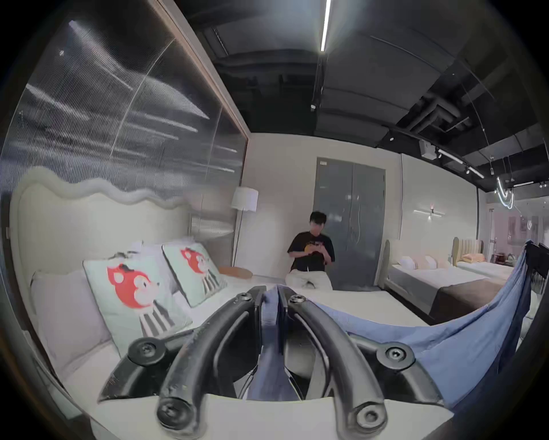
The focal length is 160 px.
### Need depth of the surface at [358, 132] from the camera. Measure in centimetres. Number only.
242.7

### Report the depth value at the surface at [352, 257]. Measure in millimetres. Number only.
2795

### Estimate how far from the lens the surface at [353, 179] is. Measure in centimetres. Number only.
280.9

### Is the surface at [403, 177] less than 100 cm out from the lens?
no

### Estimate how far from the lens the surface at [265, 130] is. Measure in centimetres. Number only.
304.1

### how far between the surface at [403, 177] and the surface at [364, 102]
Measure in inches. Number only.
75.5

